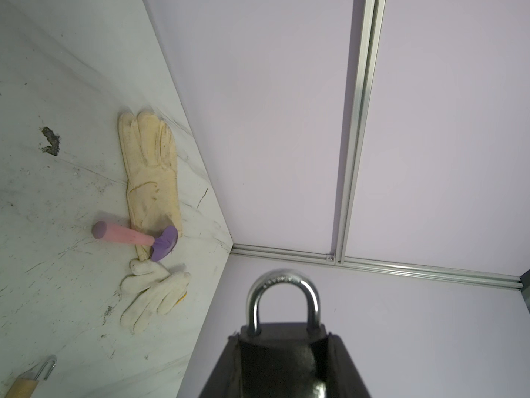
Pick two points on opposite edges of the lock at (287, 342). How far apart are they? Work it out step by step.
Actual size ~ 3.2 cm
Edges: (239, 342), (327, 342)
Size in pixels = 327 - 239 = 88 px
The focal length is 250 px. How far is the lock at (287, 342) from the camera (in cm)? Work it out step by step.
Depth = focal length * actual size / size in pixels = 250 * 3.2 / 88 = 9.1 cm
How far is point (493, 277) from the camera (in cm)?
79.0
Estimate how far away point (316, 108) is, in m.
0.528
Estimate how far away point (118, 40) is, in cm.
38.8
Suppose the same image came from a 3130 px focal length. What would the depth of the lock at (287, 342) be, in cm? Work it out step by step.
Depth = focal length * actual size / size in pixels = 3130 * 3.2 / 88 = 113.8 cm
